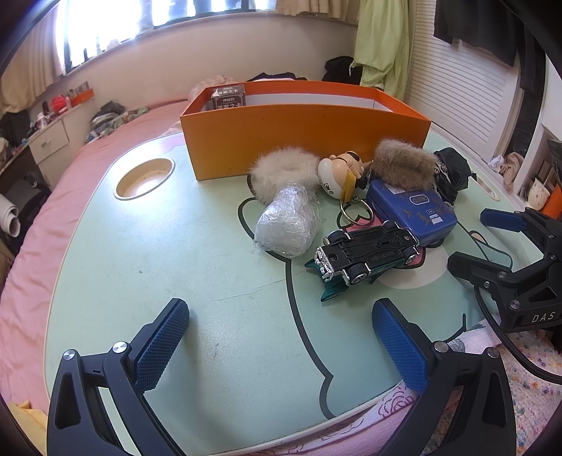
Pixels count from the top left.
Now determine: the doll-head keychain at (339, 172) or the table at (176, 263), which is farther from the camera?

doll-head keychain

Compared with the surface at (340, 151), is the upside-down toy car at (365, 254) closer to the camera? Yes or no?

yes

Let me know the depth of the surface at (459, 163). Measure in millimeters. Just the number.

161

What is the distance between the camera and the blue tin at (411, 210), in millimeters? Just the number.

137

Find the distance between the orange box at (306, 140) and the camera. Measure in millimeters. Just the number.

178

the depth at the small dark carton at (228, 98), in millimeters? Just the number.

215

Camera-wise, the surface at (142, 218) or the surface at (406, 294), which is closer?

surface at (406, 294)

